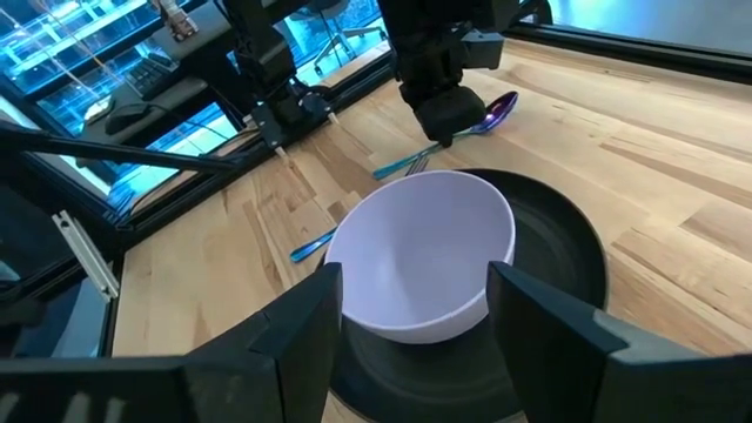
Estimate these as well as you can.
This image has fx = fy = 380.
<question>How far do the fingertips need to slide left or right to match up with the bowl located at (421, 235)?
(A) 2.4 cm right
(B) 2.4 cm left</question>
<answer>A</answer>
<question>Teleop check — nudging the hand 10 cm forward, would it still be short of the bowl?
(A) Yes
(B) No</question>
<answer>A</answer>
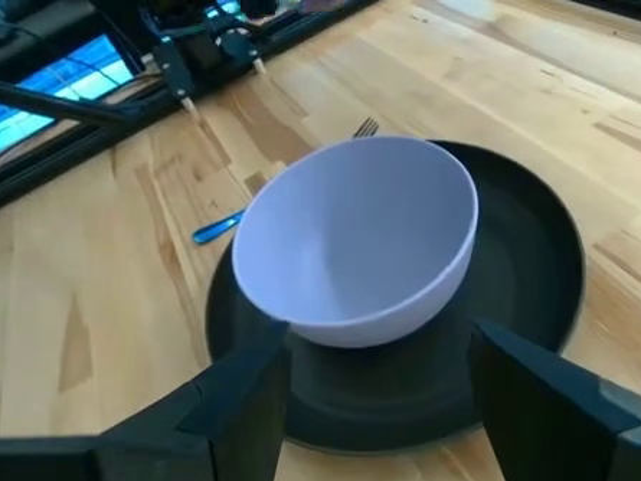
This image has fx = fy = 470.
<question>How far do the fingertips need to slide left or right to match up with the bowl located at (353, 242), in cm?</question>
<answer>0.3 cm left</answer>
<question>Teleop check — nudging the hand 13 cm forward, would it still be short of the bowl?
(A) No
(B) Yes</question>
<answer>B</answer>
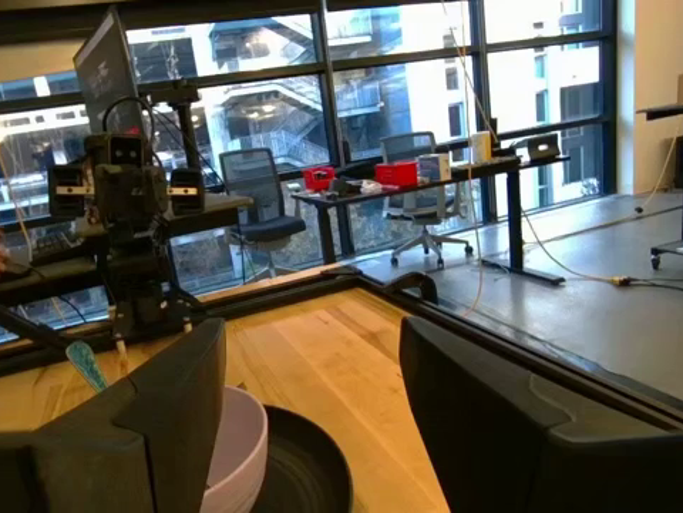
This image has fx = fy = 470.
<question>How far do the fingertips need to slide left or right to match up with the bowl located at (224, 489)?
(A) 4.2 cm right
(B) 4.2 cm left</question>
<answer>B</answer>
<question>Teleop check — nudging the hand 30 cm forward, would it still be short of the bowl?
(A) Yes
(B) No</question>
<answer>B</answer>
